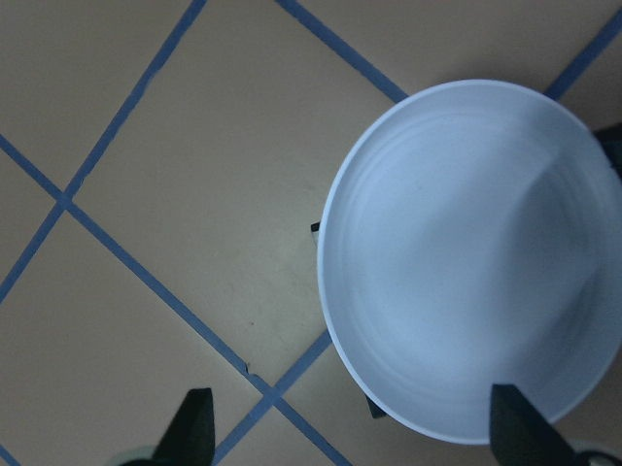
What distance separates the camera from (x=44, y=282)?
390 millimetres

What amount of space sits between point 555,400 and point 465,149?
0.16 meters

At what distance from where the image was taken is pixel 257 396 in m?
0.36

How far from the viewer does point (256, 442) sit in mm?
369

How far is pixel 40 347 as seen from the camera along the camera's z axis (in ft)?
1.31

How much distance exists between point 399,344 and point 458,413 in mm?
51

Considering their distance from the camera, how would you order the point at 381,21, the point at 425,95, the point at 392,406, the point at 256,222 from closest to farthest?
1. the point at 425,95
2. the point at 392,406
3. the point at 381,21
4. the point at 256,222

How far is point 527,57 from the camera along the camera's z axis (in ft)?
0.97

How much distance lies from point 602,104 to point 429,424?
0.23 metres

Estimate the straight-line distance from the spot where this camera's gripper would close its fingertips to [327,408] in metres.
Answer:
0.21

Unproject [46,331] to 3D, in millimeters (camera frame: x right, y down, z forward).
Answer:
(-235, 85, 396)

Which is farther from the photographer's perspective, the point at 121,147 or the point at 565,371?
the point at 121,147

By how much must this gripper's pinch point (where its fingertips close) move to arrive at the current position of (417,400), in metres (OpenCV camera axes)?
(0.049, 0.041, 0.107)

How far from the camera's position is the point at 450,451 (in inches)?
13.25

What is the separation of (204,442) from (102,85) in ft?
1.03

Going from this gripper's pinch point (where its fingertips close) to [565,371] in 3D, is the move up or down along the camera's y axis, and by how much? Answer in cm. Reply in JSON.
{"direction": "down", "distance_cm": 2.3}

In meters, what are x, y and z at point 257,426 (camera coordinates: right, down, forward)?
(-0.046, 0.157, 0.367)

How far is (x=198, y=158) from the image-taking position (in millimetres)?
348

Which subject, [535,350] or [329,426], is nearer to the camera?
[535,350]

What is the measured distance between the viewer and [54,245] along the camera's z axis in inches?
15.08

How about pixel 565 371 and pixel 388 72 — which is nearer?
pixel 565 371

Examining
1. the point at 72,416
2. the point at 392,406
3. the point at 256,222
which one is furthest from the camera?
the point at 72,416

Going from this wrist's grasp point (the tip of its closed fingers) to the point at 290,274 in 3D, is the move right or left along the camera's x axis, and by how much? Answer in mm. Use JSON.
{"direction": "left", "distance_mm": 30}

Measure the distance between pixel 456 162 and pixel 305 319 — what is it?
0.531 ft

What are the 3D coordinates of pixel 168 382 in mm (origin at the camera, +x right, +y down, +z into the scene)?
(-122, 124, 378)

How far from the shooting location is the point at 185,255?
36.1 centimetres

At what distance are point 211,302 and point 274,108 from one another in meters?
0.16
